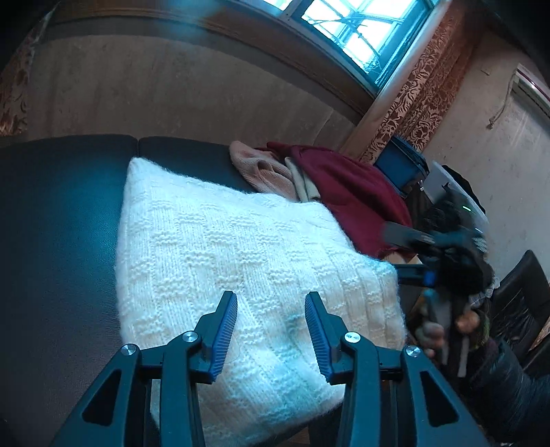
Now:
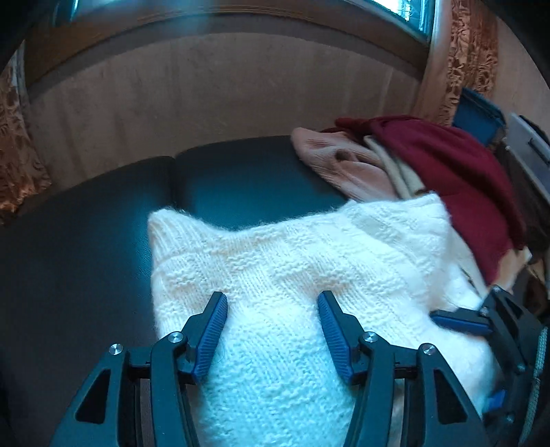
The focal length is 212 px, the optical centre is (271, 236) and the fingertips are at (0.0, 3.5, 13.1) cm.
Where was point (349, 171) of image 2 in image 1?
[265, 176]
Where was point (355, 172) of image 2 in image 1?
[270, 178]
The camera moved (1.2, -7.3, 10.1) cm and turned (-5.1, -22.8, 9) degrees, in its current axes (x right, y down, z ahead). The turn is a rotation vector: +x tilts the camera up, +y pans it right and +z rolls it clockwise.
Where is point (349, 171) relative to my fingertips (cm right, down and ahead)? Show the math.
Same point in image 1: (265, 176)
Lens distortion: too large to triangulate
Depth ≈ 31.3 cm
Right of the camera ≈ 12.4 cm
Down from the camera ≈ -10.5 cm
From the fingertips = (right, down, depth) - fingertips = (12.4, -10.5, 31.3) - (0.0, 3.5, 13.1) = (12.4, -14.0, 18.2) cm
Is that point where the fingertips would close? no
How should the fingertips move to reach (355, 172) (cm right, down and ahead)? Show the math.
Same point in image 1: (270, 178)
Lens distortion: too large to triangulate
Depth ≈ 31.3 cm
Right of the camera ≈ 13.6 cm
Down from the camera ≈ -10.4 cm
From the fingertips = (right, down, depth) - fingertips = (13.6, -10.4, 31.3) - (0.0, 3.5, 13.1) = (13.6, -13.9, 18.2) cm
Is that point where the fingertips would close? no
